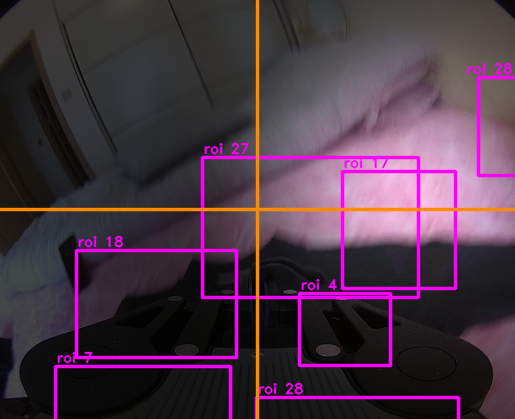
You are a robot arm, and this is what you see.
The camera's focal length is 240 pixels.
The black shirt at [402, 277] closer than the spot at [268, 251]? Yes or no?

yes

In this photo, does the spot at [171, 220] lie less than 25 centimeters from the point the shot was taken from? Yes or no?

no

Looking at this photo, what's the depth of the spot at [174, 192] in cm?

roughly 55.4 centimeters

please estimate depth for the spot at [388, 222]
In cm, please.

roughly 32.9 centimeters

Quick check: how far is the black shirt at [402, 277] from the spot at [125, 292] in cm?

roughly 50.8 centimeters

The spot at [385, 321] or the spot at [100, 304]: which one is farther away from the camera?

the spot at [100, 304]

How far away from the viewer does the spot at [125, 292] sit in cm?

roughly 45.0 centimeters

